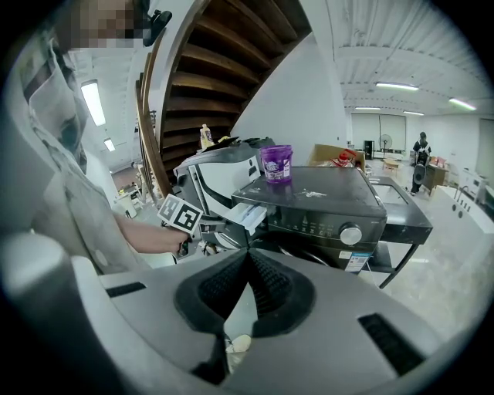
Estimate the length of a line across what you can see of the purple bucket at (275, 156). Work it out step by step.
Actual size ≈ 13.4 cm
Opposite edges: (263, 166), (290, 162)
Size in the image = √((290 − 263)² + (166 − 162)²) = 27 px
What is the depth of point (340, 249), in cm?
31.1
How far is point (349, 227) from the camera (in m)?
0.265
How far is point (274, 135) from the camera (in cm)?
168.1
